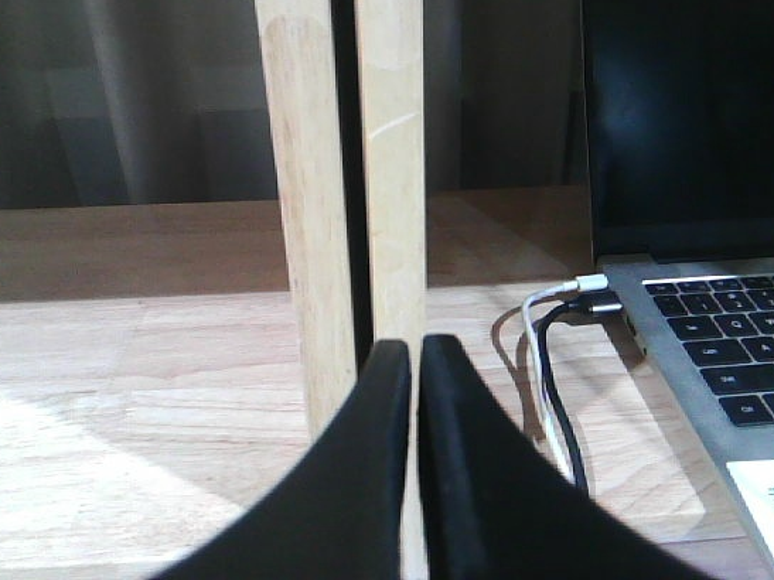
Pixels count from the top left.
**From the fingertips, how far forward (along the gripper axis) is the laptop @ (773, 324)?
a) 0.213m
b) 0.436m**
a) 0.213m

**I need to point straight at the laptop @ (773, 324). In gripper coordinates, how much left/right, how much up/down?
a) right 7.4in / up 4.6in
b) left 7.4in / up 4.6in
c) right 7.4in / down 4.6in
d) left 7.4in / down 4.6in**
c) right 7.4in / down 4.6in

